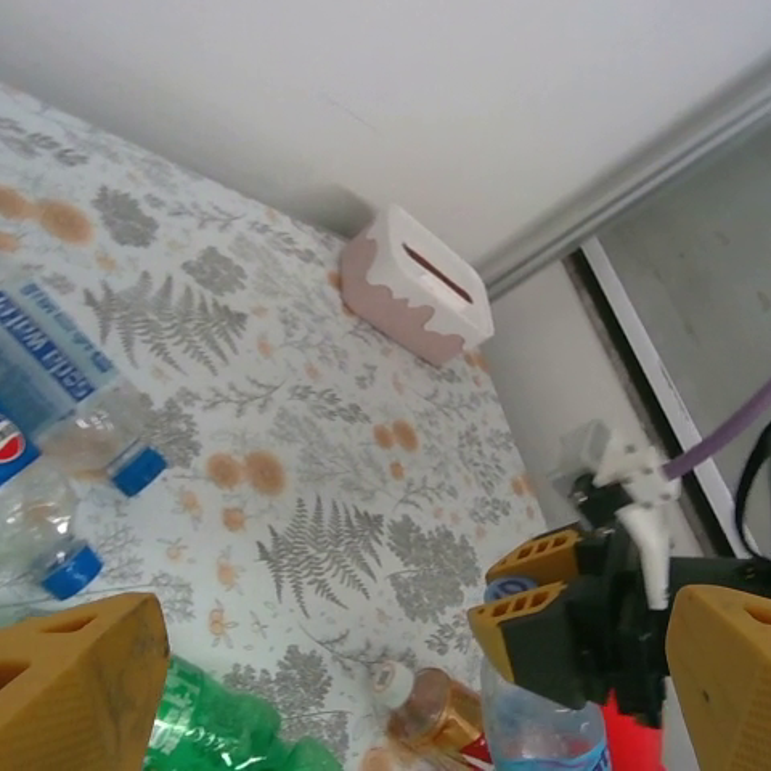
Estimate how far the blue-capped bottle at (2, 505) sits to the left or right of the gripper tips. Measure in centimetres. A rough figure will do.
Answer:
left: 21
Estimate how far the green bottle at (212, 726) sits to the left or right of the gripper tips. Measure in centimetres. A rough figure will do.
Answer:
left: 10
Tell me the distance between the camera and the blue-capped bottle at (2, 505). Measure in centimetres. A rough figure will do.
Answer:
31
Up or down in the image to point at the green bottle at (212, 726)?
Answer:
down
How far does the hand have to reach forward to get level with the green bottle at (212, 726), in centimetres? A rough figure will do.
Answer:
15
